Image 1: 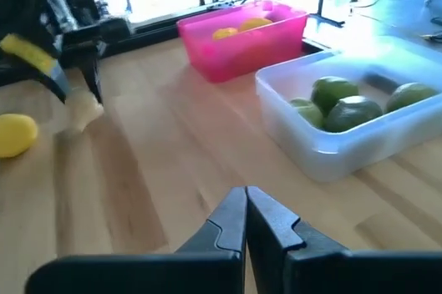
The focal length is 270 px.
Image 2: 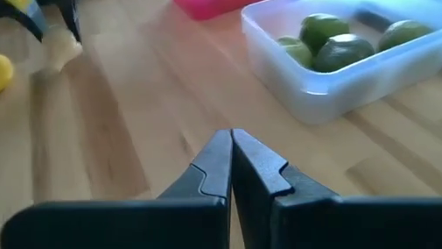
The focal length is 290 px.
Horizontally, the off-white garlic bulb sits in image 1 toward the left.
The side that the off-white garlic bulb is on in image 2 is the left.
